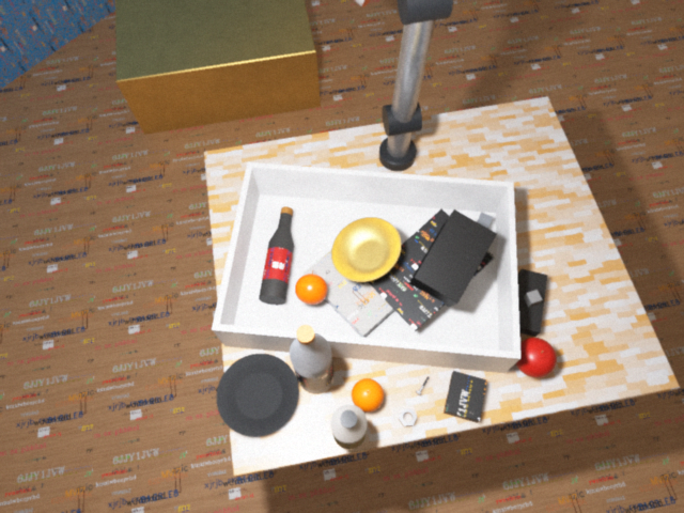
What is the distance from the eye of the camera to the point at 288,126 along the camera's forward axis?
2.520 m

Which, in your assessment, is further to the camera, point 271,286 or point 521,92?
point 521,92

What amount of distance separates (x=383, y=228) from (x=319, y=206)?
0.213 metres

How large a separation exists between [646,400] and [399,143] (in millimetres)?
1411

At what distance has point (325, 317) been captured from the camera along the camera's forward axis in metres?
1.198

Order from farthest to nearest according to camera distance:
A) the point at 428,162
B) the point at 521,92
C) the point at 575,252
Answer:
1. the point at 521,92
2. the point at 428,162
3. the point at 575,252

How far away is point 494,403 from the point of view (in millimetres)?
1115

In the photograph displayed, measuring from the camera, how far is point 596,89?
2583mm

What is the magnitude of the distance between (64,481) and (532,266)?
170.8 cm

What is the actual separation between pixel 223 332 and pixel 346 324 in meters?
0.270

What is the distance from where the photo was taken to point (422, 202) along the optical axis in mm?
1296

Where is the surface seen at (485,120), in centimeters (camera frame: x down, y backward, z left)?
(-36.0, -143.0, -37.9)

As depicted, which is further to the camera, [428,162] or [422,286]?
[428,162]

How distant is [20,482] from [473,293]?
1.704 metres

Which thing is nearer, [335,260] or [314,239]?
[335,260]

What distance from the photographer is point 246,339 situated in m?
1.107

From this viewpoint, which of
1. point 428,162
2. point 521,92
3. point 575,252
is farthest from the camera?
point 521,92

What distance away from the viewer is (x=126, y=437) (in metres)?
1.932

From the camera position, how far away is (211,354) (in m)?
2.058

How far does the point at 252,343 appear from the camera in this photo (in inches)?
44.54

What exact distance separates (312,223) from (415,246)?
0.866ft

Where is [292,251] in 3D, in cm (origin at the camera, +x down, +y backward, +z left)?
(-1.1, -122.8, 11.3)

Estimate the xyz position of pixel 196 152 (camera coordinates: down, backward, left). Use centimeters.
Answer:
(-47.4, -246.6, 66.4)
